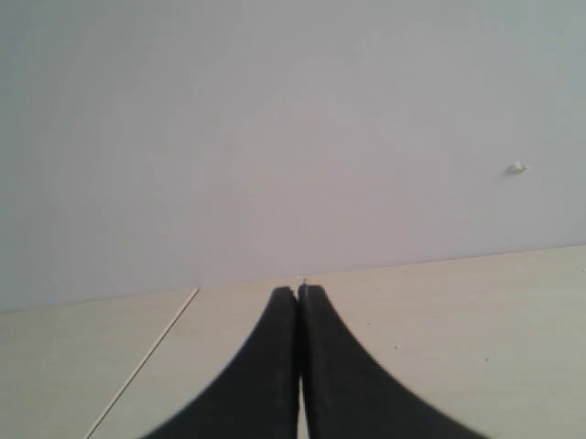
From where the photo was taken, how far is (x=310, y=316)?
0.318 ft

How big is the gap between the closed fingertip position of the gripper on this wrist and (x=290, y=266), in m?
0.611

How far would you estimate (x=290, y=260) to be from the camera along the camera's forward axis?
2.366 feet

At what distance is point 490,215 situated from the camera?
0.644 m

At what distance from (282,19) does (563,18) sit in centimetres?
33.4

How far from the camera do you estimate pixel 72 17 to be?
61.8 cm

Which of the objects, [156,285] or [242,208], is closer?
[242,208]

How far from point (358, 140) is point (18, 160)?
533mm

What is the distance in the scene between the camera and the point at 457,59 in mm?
568

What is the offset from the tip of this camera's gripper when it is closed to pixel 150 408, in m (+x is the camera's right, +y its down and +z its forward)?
(-0.157, 0.199, 0.382)

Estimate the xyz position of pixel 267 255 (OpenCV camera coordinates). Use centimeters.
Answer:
(-3.8, 9.1, 72.4)

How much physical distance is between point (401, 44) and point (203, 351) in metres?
0.468

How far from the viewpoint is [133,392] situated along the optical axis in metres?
0.537

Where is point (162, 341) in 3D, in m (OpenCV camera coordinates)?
(-0.181, 0.200, 0.637)

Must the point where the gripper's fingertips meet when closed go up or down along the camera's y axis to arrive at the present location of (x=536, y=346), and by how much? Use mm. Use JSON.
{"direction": "down", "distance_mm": 119}

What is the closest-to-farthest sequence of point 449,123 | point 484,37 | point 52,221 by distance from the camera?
point 484,37
point 449,123
point 52,221

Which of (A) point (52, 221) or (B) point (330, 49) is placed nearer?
(B) point (330, 49)

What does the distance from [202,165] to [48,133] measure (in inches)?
9.51

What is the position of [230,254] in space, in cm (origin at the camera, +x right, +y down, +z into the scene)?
(-10.0, 9.0, 73.4)

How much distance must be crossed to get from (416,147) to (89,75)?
47.1cm

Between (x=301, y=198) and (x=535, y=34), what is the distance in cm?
36.3

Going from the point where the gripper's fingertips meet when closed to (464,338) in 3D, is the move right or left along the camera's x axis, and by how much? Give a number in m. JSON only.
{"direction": "right", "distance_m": 0.190}

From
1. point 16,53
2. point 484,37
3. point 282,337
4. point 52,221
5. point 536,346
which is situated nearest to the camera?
point 282,337

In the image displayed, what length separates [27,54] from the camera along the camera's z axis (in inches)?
25.49

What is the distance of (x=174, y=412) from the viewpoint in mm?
488

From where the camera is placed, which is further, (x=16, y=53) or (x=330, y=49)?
(x=16, y=53)

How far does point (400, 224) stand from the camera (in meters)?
0.670
